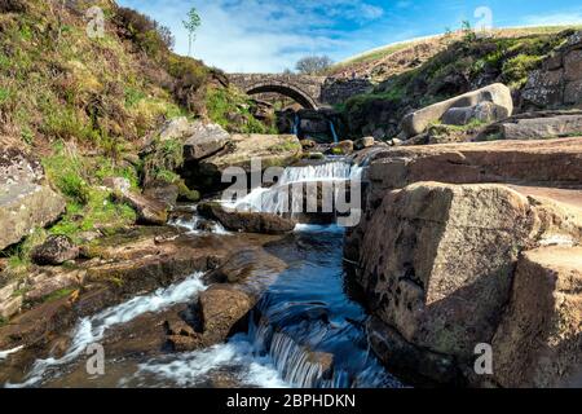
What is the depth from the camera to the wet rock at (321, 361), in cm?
455.1
